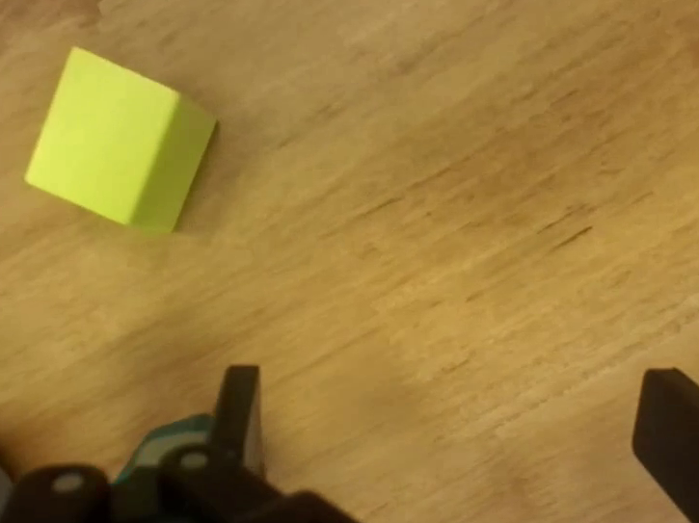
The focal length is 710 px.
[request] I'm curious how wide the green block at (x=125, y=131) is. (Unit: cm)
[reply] About 3.9 cm.
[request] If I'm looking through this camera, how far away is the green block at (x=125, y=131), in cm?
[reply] About 16.7 cm.
